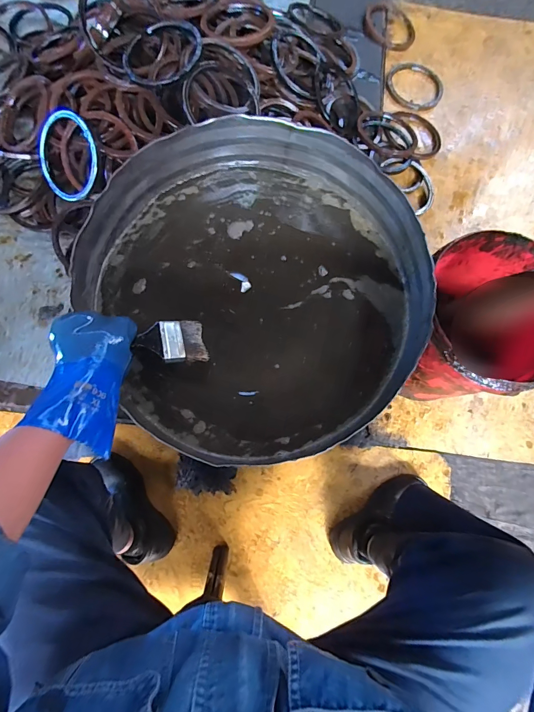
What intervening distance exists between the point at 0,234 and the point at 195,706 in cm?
119.6

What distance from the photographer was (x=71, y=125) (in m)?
0.894

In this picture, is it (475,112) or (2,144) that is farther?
(475,112)

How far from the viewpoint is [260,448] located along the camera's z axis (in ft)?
1.867

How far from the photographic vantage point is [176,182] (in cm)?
68.7

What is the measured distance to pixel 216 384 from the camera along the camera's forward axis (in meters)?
0.586

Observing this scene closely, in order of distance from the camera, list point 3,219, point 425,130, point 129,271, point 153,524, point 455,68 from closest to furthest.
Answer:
1. point 129,271
2. point 153,524
3. point 3,219
4. point 425,130
5. point 455,68

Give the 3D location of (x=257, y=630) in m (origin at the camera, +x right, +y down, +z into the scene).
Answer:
(-0.009, 0.285, 0.367)

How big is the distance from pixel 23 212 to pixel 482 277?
46.22 inches

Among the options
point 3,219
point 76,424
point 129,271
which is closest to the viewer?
point 76,424

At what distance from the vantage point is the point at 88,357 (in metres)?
0.440

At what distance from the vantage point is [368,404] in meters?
0.592

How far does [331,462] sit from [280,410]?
0.359 m

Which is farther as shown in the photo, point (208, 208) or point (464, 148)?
point (464, 148)

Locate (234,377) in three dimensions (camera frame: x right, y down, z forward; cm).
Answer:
(-5.5, 3.5, 59.0)

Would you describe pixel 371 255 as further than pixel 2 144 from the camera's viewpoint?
No

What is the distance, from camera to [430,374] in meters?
0.718

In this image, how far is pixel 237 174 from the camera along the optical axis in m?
0.702

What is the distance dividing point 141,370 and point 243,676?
17.73 inches

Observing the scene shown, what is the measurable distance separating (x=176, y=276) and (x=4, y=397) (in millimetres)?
573

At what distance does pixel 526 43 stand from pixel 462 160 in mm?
641

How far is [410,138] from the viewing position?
109.0 centimetres

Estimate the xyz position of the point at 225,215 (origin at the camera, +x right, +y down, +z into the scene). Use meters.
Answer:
(-0.080, -0.269, 0.677)
